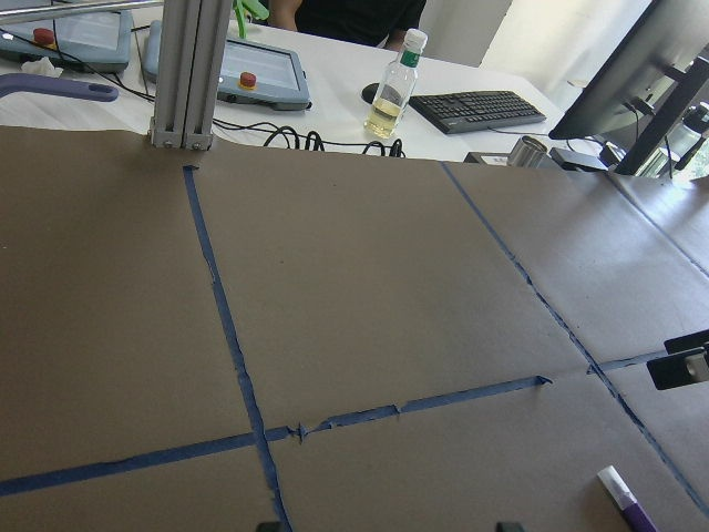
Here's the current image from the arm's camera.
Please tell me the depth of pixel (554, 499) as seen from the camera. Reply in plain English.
The camera is separated from pixel (554, 499) by 44.1 centimetres.
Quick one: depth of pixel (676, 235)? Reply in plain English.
By my estimate, pixel (676, 235) is 92.1 centimetres from the camera.
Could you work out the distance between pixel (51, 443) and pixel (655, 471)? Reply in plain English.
distance from pixel (51, 443) to pixel (655, 471) is roughly 52.6 centimetres
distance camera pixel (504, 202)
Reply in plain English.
In this image, the depth of pixel (504, 202) is roughly 79.5 centimetres.
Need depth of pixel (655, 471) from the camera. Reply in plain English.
Pixel (655, 471) appears at a camera distance of 50.0 centimetres.
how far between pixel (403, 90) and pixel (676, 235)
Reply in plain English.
Between pixel (403, 90) and pixel (676, 235), the distance is 56.3 centimetres.
